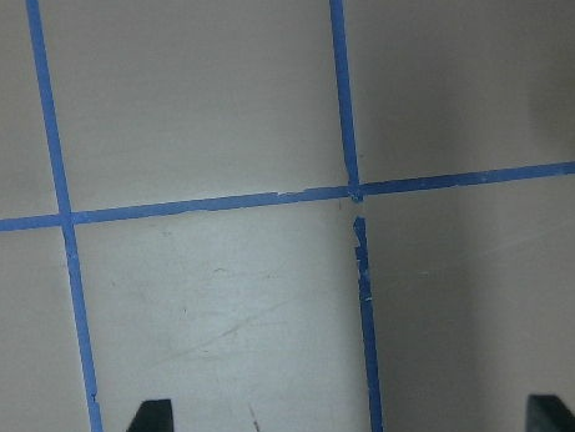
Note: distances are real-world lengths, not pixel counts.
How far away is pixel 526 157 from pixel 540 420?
35.8cm

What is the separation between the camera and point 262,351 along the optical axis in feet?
1.61

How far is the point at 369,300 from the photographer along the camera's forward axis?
18.90 inches

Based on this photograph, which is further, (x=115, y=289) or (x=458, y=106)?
(x=115, y=289)

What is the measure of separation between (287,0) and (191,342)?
11.43 inches

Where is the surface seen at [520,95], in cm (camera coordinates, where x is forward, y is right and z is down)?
(44.9, 18.3, -9.5)

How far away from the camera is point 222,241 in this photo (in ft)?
1.57

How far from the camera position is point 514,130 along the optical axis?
453mm

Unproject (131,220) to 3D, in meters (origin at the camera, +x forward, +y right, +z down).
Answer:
(0.480, -0.128, 0.004)

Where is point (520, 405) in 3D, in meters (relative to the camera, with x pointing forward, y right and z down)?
(0.486, 0.196, 0.159)

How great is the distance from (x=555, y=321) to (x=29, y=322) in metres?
0.44

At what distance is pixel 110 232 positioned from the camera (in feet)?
1.58

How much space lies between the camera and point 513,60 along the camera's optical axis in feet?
1.46

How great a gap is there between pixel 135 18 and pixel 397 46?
208mm

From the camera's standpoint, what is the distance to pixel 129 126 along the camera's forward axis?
1.540ft

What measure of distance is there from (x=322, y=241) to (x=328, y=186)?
4.6 cm

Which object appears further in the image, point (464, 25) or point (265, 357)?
point (265, 357)

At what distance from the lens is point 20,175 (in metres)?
0.48

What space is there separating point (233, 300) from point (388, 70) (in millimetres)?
225

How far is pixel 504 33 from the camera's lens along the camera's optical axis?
44.3cm

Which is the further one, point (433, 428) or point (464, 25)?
point (433, 428)
